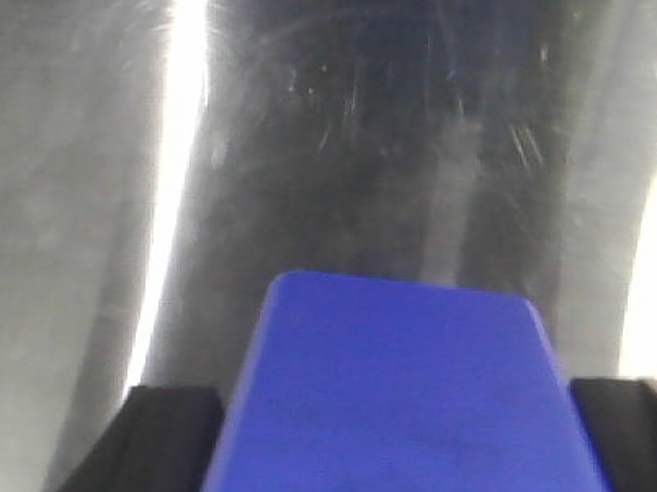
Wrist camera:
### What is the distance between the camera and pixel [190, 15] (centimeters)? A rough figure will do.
Estimated at 27 centimeters.

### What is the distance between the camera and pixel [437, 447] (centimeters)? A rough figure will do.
Estimated at 9 centimeters.

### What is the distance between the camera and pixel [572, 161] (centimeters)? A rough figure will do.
Estimated at 26 centimeters.

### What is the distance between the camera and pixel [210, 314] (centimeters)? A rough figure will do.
Estimated at 26 centimeters.

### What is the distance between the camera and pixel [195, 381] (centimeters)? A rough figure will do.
Estimated at 25 centimeters.

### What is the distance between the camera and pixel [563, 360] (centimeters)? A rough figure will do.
Estimated at 25 centimeters.

